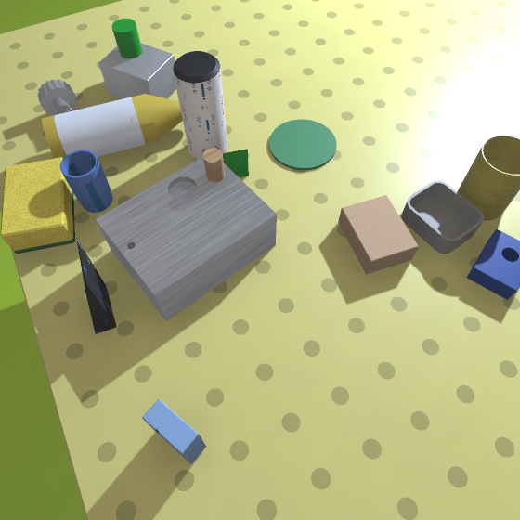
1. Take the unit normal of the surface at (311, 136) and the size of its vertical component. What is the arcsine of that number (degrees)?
Around 90 deg.
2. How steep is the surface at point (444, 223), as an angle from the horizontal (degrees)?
Around 0 deg.
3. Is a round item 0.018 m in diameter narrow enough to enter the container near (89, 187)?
Yes.
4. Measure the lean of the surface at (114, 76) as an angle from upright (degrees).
Around 0 deg.
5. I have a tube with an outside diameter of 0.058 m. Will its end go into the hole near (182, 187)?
No.
